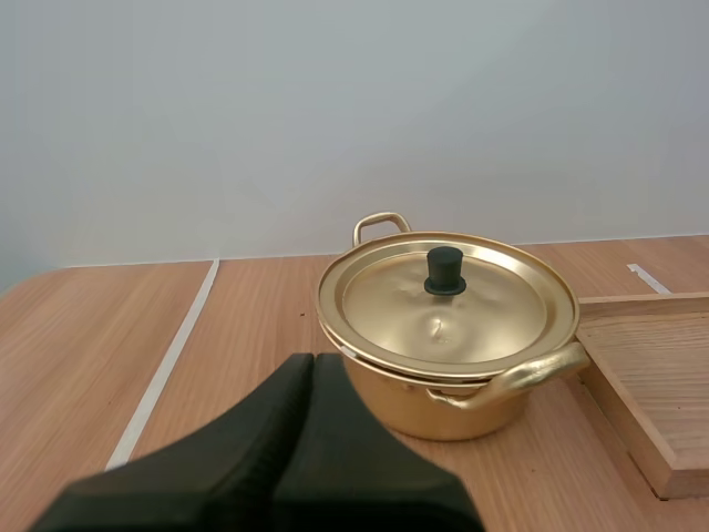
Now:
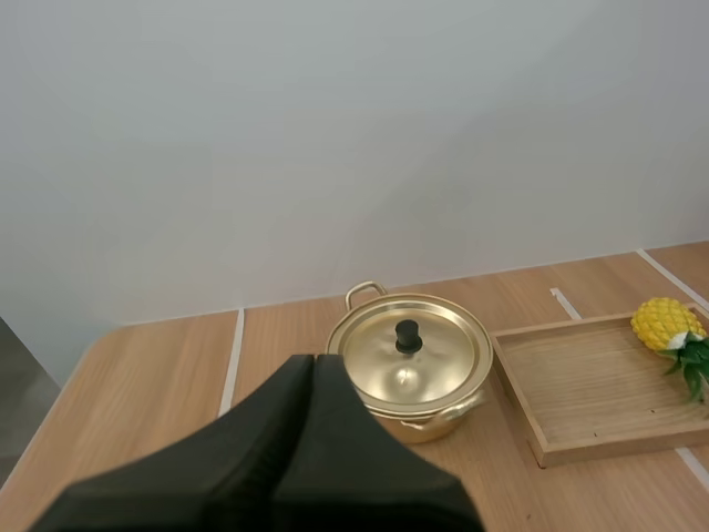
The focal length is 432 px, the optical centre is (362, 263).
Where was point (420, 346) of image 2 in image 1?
[463, 288]
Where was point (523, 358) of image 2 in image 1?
[604, 337]
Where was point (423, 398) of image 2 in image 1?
[467, 357]
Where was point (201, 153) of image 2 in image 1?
[179, 23]
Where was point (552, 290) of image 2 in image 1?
[630, 266]
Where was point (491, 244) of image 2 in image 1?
[548, 202]
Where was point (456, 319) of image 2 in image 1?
[517, 267]
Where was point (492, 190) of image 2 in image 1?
[559, 122]
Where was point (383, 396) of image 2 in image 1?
[403, 350]
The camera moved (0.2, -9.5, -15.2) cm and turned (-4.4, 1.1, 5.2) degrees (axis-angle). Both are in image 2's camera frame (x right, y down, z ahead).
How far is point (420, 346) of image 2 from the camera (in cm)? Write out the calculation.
Same point in image 1: (463, 288)
Lens distortion: small
Corrected for the turn = (463, 288) rotated by (4.4, -1.1, -5.2) degrees = (455, 246)
Shift in y = 246 − 346 = -100 px
Pixels from centre = 246 − 263 = -17 px
Depth = (focal length × move down − pixels from centre × move ahead) ÷ shift = (432 × (-9.5) − (-17) × (-15.2)) ÷ (-100) = (-4104 − 258.4) ÷ (-100) = -4362.4 ÷ (-100) = 43.6 cm
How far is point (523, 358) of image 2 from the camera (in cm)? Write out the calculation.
Same point in image 1: (604, 337)
Lens distortion: small
Corrected for the turn = (604, 337) rotated by (4.4, -1.1, -5.2) degrees = (595, 281)
Shift in y = 281 − 358 = -77 px
Pixels from centre = 281 − 263 = 18 px
Depth = (focal length × move down − pixels from centre × move ahead) ÷ shift = (432 × (-9.5) − 18 × (-15.2)) ÷ (-77) = (-4104 − (-273.6)) ÷ (-77) = -3830.4 ÷ (-77) = 49.7 cm
